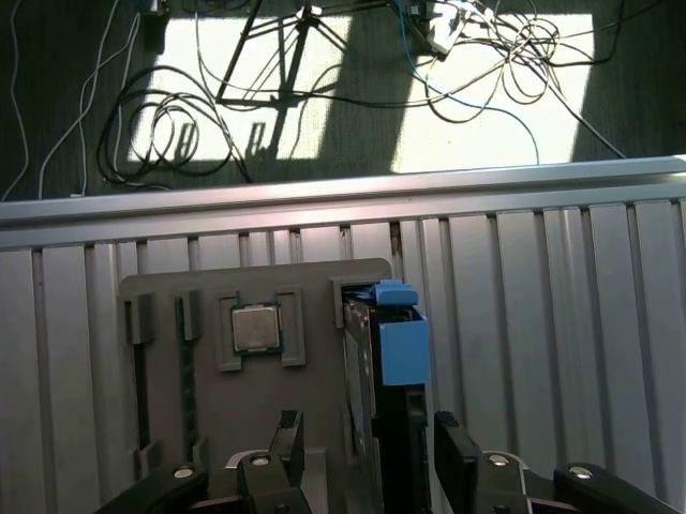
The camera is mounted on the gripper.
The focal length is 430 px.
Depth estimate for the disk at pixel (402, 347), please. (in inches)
7 in
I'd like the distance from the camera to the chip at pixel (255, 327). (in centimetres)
31 cm
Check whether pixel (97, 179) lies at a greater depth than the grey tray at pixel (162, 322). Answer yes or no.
yes
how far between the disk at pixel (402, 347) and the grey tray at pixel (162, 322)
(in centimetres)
21 cm
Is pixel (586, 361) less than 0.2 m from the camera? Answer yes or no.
no
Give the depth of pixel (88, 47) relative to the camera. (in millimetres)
1178 mm
